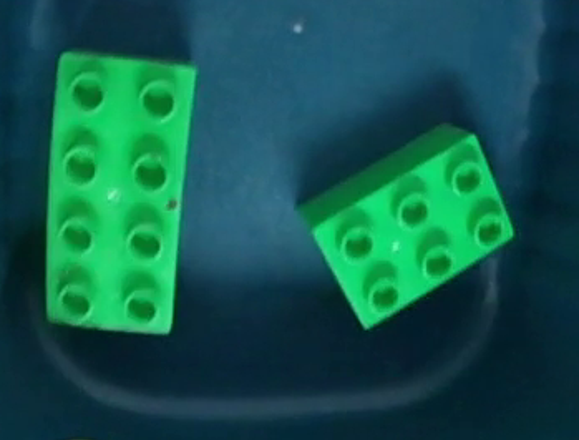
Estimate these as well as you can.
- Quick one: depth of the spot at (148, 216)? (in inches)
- 6.1 inches
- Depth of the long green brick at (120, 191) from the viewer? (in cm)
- 15.3 centimetres
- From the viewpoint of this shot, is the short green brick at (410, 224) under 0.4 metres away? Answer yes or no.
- yes
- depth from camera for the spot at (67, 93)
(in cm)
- 14.6 centimetres
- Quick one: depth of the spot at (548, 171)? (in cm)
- 18.8 centimetres
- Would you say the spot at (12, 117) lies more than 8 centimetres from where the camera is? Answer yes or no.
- yes
